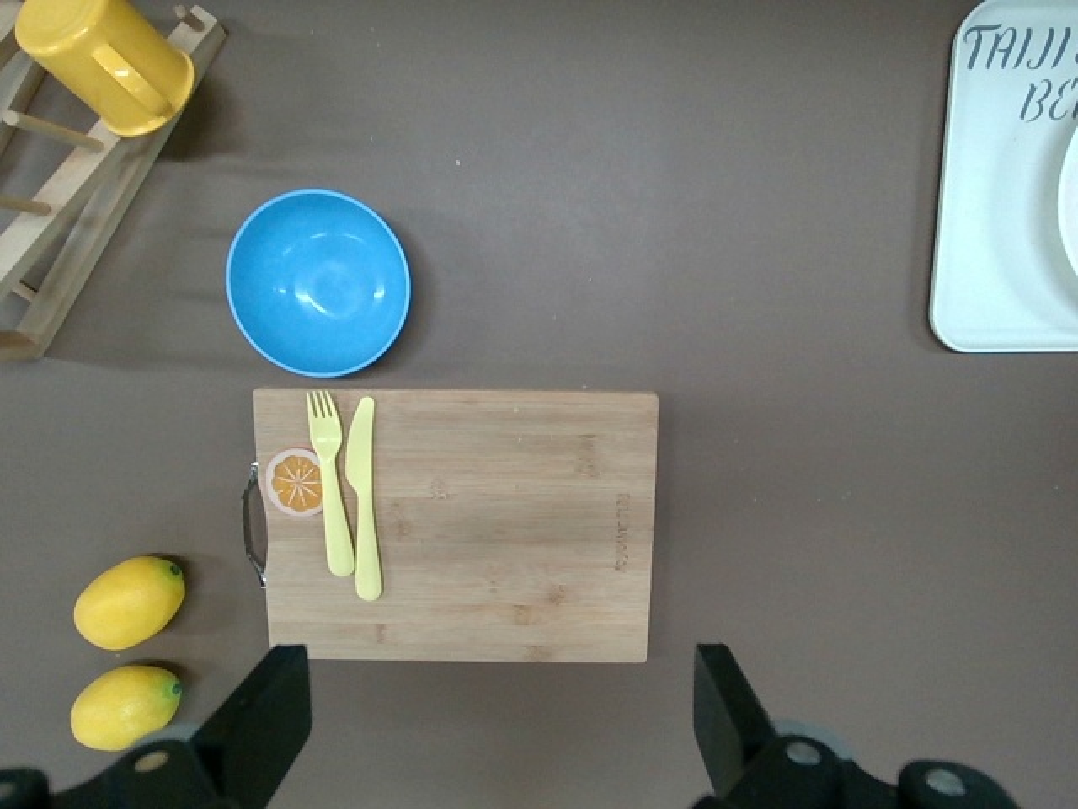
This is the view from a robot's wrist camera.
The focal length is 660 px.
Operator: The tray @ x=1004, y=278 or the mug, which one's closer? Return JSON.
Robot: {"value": "mug"}
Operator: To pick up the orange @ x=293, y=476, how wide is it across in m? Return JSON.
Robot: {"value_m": 0.045}
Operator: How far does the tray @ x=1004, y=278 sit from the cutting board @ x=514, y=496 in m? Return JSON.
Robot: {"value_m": 0.435}
